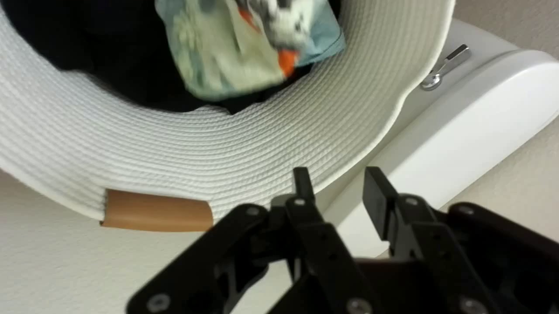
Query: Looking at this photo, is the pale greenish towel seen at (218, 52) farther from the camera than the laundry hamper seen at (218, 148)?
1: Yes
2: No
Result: 2: No
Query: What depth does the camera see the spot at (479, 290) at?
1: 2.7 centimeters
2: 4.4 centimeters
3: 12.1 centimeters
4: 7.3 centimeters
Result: 4: 7.3 centimeters
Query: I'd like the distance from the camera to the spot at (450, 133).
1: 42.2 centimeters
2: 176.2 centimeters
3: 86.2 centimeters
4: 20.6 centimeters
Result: 1: 42.2 centimeters
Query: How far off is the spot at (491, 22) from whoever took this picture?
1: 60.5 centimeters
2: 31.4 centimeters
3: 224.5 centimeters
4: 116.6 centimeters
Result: 1: 60.5 centimeters
